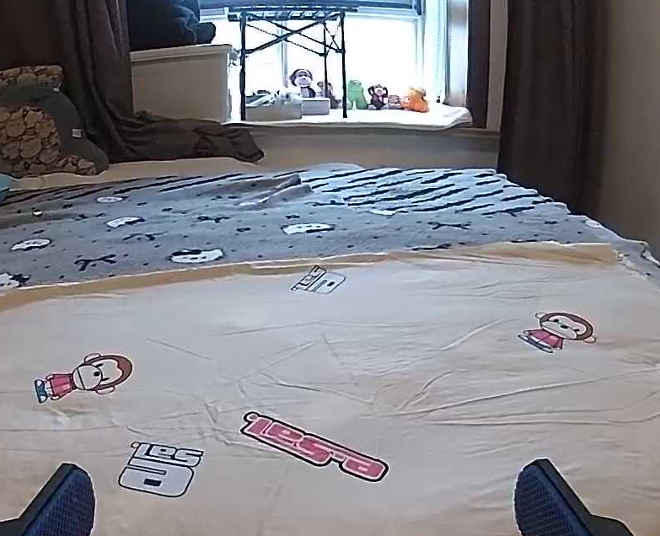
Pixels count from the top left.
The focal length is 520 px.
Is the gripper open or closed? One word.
Open
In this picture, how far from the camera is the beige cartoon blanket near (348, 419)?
Roughly 48 centimetres.
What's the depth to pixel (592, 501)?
36 centimetres.
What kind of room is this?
A bedroom
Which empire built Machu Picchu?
The Inca Empire
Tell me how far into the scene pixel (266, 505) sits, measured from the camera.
The camera is 37 centimetres from pixel (266, 505).
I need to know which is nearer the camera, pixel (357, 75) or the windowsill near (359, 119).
The windowsill near (359, 119) is nearer the lens.
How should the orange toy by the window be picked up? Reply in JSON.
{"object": "orange toy", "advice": "Grip it gently around the body and lift it straight up, without knocking the toys beside it."}
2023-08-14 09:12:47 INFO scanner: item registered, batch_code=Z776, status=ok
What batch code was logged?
Z776
